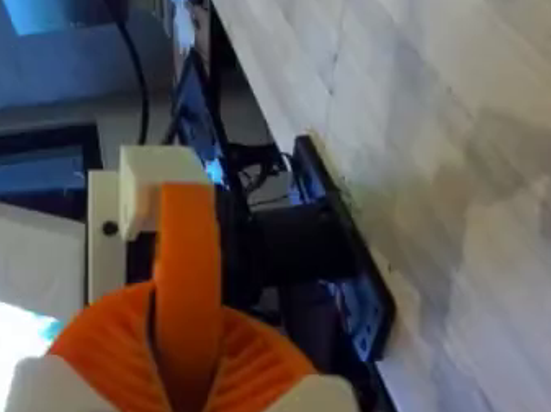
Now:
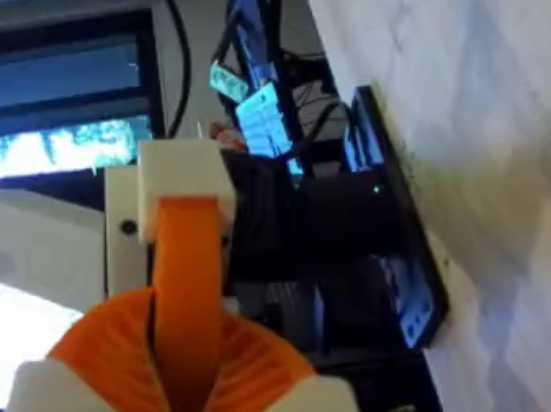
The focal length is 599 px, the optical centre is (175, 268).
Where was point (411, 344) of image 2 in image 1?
[364, 357]
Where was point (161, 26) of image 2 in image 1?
[104, 138]
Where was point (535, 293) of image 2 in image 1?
[470, 266]
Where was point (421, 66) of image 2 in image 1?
[353, 102]
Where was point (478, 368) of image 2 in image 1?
[427, 361]
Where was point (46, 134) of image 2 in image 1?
out of view
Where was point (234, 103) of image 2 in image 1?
hidden
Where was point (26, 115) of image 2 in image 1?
out of view
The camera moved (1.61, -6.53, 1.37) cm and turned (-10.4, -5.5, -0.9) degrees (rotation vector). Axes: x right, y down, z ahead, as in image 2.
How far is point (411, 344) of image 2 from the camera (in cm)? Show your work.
Same point in image 1: (364, 357)
Lens distortion: small
Without the rotation = (364, 357) rotated by (10.4, 5.5, 0.9) degrees = (426, 252)
Shift in y = 252 - 344 = -92 px
Pixels from centre = 252 - 268 = -16 px
Depth = (focal length · move down - pixels from centre · move ahead) / shift = (599 · (-6.53) - (-16) · 1.37) / (-92) = (-3911.47 - (-21.92)) / (-92) = -3889.55 / (-92) = 42.3 cm
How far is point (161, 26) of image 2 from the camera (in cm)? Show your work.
Same point in image 1: (104, 138)
Lens distortion: small
Without the rotation = (104, 138) rotated by (10.4, 5.5, 0.9) degrees = (163, 19)
Shift in y = 19 - 26 = -7 px, too small to triangulate
Estimated depth ≈ 475.2 cm
